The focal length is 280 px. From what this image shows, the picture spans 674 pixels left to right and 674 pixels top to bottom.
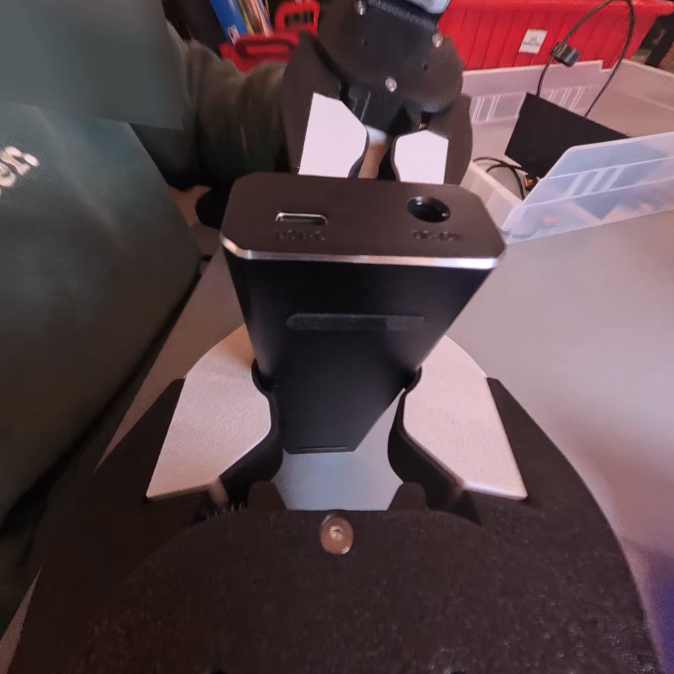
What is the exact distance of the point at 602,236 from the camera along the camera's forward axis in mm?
325

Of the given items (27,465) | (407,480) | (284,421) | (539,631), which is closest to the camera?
(539,631)

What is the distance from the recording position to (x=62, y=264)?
0.185 meters

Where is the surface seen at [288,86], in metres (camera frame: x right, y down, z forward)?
(-0.021, -0.108, 0.122)

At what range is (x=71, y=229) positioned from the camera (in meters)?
0.191

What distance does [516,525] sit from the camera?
0.179 ft

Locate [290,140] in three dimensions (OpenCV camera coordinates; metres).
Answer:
(-0.019, -0.082, 0.118)

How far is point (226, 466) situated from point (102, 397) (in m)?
0.208

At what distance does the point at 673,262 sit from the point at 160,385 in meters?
0.512

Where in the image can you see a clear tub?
[604, 172]

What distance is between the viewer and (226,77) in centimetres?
28.4

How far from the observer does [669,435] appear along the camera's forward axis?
7.71 inches

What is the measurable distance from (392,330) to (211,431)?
53 mm

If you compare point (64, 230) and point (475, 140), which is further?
point (475, 140)

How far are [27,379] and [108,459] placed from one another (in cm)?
16.6

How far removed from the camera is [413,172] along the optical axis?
12.8 cm

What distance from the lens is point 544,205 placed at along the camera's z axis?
27.4cm

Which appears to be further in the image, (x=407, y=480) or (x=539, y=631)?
(x=407, y=480)
